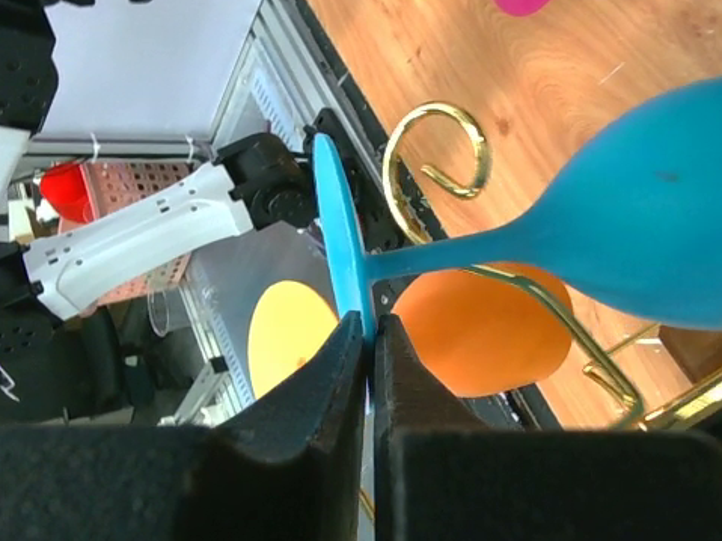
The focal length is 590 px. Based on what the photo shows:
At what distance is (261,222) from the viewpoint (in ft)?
1.904

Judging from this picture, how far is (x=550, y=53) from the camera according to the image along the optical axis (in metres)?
0.449

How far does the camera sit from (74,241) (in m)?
0.536

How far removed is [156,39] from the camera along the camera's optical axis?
0.765 meters

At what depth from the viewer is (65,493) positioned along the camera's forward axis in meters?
0.034

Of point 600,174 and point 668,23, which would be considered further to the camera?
point 668,23

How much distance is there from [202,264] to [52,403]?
250.3cm

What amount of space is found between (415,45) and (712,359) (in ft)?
1.264

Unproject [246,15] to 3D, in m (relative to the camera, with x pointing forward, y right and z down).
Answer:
(0.789, -0.154, -0.345)

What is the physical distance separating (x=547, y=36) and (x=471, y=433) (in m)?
0.480

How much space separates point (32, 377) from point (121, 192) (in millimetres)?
2557

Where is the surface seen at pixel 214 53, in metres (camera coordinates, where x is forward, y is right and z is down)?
(0.823, -0.204, -0.304)

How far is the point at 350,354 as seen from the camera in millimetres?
113

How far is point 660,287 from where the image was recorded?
0.496 feet

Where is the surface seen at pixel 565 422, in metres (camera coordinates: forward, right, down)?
(0.481, 0.171, 0.127)

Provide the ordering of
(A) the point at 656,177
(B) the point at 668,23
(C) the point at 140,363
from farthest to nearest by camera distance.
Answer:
(C) the point at 140,363 → (B) the point at 668,23 → (A) the point at 656,177

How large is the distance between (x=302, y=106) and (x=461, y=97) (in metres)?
0.271

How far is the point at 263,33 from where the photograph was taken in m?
0.792

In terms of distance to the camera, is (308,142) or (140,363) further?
(140,363)

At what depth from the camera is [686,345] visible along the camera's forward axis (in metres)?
0.383

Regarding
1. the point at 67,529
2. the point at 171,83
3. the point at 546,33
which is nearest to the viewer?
the point at 67,529

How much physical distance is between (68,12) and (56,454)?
785 mm
